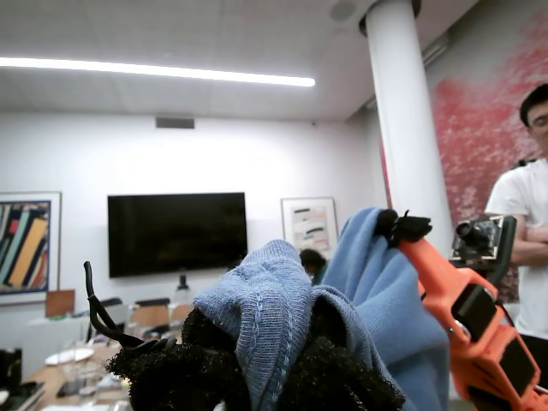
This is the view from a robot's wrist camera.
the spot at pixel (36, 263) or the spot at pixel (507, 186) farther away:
The spot at pixel (36, 263).
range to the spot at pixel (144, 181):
3.83 m.
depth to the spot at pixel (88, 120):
3.82 m.
